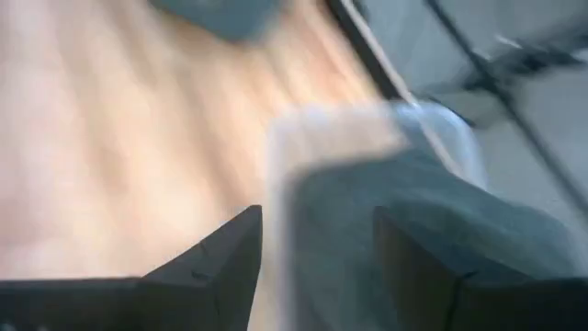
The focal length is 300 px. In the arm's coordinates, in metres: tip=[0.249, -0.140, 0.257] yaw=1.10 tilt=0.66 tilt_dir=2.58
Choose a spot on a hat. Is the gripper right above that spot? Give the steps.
Hat: pixel (414, 229)
Going straight down, the gripper lands at: (285, 247)
Error right in the image ≈ 0.022 m
Error up in the image ≈ -0.007 m (measured in the arm's xy plane; from this camera angle, the point appears above the landing spot)
Image right, in the arm's axes = (cos(yaw), sin(yaw)) = (cos(1.10), sin(1.10)) = (0.454, 0.891)
Image up, in the arm's axes = (-sin(yaw), cos(yaw)) = (-0.891, 0.454)
Move = error right · image right + error up · image up = 0.022 · (0.454, 0.891) + (-0.007) · (-0.891, 0.454) = (0.016, 0.016) m
New position = tip + move = (0.249, -0.140) + (0.016, 0.016) = (0.265, -0.124) m
Length of the move = √(0.016² + 0.016²) = 0.023 m
Lined up (within 0.02 m)? 0.023 ≥ 0.02, so no
